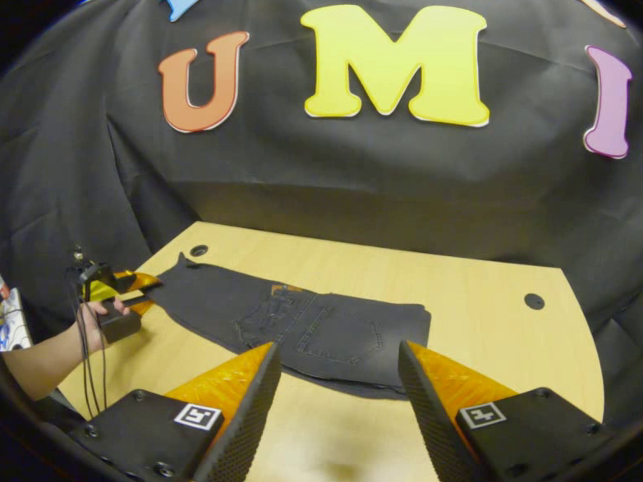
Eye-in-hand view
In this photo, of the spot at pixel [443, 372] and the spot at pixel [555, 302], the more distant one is the spot at pixel [555, 302].
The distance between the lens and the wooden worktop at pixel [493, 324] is 40.4 cm.
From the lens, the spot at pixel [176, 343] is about 41.8 cm away.
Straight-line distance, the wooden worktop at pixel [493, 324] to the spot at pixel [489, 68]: 56.2 cm.
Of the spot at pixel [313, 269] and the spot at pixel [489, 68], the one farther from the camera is the spot at pixel [313, 269].
